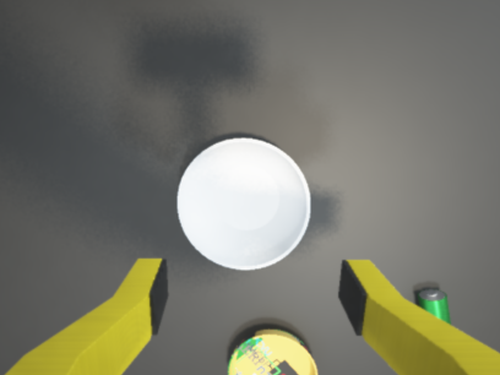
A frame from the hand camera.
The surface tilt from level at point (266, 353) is 0°.
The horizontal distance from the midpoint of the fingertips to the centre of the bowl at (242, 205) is 0.7 inches.
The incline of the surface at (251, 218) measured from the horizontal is 0°.
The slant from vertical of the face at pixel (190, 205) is 31°.
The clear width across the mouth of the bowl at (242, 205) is 3.4 inches.
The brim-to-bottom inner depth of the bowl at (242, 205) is 1.0 inches.
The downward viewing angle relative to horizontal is 80°.
